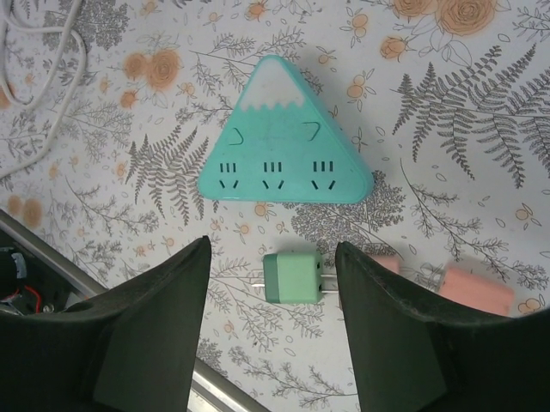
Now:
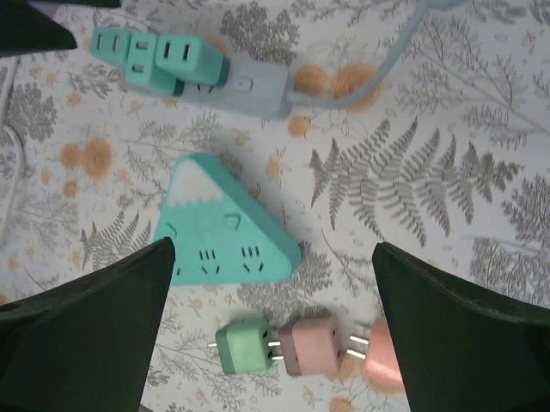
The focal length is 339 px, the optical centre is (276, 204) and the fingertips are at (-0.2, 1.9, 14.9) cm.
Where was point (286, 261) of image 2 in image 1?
[362, 181]
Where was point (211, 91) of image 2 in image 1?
out of view
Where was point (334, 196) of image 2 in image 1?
[421, 125]
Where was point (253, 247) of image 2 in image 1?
[328, 162]
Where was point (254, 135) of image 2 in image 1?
[340, 54]
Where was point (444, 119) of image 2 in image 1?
out of view
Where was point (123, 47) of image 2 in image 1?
out of view
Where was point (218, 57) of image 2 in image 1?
out of view
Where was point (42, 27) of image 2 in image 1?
out of view
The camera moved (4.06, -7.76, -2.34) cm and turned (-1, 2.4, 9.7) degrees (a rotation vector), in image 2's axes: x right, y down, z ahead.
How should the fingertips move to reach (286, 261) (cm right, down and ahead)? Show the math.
In image 1: (362, 181)
Lens distortion: small
Corrected for the turn = (362, 181) rotated by (1, -2.4, -9.7) degrees = (342, 162)
Disparity in y = 162 - 261 = -99 px
Pixels from centre = 162 - 204 = -42 px
Depth = (focal length · move down - pixels from centre · move ahead) / disparity = (339 · (-7.76) - (-42) · (-2.34)) / (-99) = (-2630.64 - 98.28) / (-99) = -2728.92 / (-99) = 27.6 cm
Right of the camera = (x - centre x) · depth / focal length = (286 - 276) · 27.6 / 339 = 0.8 cm
Down from the camera = (y - centre y) · depth / focal length = (261 - 204) · 27.6 / 339 = 4.6 cm
Offset = (right, down, depth) - fingertips = (0.8, 4.6, 27.6) - (-0.2, 1.9, 14.9) = (1.0, 2.7, 12.7) cm
If I closed now, would that point be between the fingertips? no
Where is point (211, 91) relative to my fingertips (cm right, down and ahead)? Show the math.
In image 1: out of view, so can't triangulate
Estimated depth ≈ 29.6 cm
Right of the camera = (x - centre x) · depth / focal length = (211 - 276) · 29.6 / 339 = -5.7 cm
Down from the camera = (y - centre y) · depth / focal length = (91 - 204) · 29.6 / 339 = -9.9 cm
Offset = (right, down, depth) - fingertips = (-5.7, -9.9, 29.6) - (-0.2, 1.9, 14.9) = (-5.5, -11.8, 14.7) cm
If I closed now, would that point be between the fingertips? no
